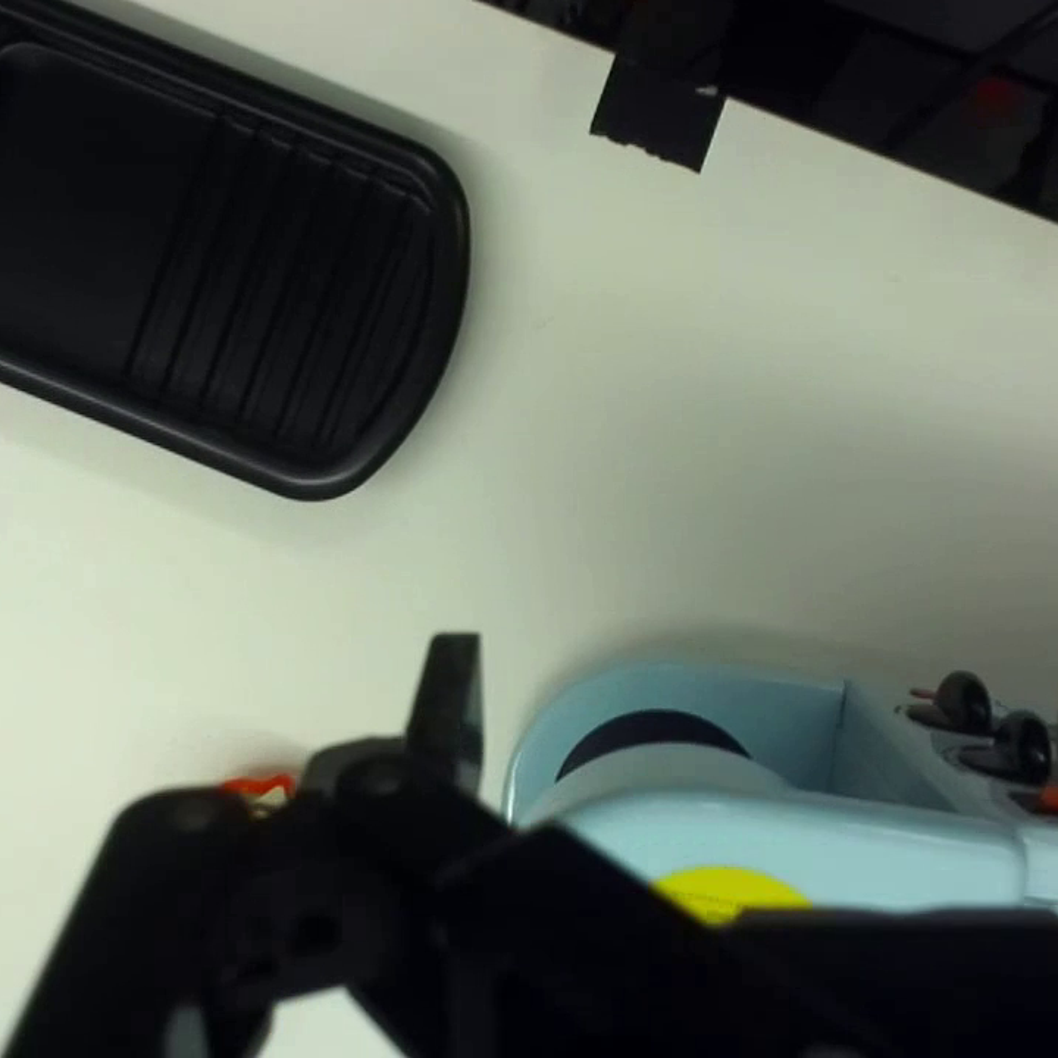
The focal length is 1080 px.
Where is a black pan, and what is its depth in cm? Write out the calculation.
Pixel: (157, 243)
Endpoints: (84, 415), (223, 67)
Size in pixels = sqrt((223 - 84)^2 + (415 - 67)^2) = 375 px
Real size ≈ 15.8 cm
Distance from the camera = focal length * real size / size in pixels = 1080 * 15.8 / 375 = 45.5 cm
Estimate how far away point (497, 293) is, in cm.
46.9
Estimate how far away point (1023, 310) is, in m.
0.459
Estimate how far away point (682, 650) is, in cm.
47.4
